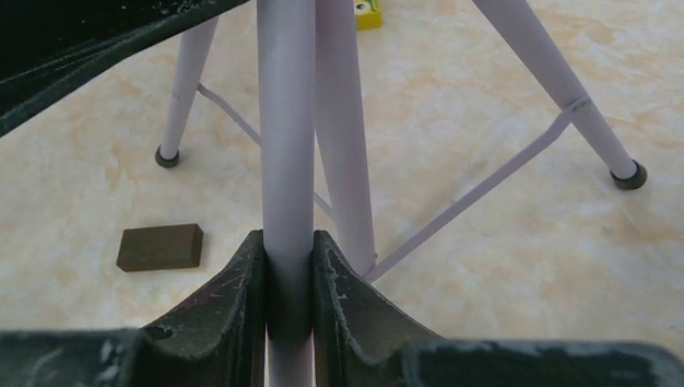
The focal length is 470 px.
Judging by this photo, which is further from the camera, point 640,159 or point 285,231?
point 640,159

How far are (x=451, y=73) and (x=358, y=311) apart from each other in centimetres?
37.1

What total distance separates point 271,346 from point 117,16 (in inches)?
3.48

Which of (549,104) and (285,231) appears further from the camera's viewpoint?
(549,104)

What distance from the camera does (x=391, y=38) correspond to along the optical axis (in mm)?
455

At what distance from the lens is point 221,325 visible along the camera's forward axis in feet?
0.255

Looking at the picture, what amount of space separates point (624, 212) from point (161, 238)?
328 mm

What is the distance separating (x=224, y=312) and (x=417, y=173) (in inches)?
11.76

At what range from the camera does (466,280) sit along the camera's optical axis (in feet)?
1.055

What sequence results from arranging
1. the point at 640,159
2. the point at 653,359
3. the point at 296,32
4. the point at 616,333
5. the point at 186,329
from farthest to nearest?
the point at 640,159
the point at 616,333
the point at 296,32
the point at 186,329
the point at 653,359

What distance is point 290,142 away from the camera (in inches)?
4.22

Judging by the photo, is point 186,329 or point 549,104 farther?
point 549,104

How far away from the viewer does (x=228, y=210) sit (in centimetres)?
36.8

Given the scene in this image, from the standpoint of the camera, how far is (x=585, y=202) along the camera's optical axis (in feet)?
1.127

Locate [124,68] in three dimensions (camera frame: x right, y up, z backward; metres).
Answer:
(-0.229, 0.131, -0.474)

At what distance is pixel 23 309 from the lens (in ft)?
1.108

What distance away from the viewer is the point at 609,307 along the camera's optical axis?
0.304 meters

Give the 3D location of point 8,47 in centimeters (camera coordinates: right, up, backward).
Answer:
(-5.6, 2.4, -7.3)

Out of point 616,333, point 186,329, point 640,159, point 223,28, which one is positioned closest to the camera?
point 186,329

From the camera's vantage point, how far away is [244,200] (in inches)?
14.63

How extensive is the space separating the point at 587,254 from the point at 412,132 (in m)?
0.153

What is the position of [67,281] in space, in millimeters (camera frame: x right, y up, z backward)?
(-211, -68, -347)

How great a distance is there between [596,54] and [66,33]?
44.3 centimetres
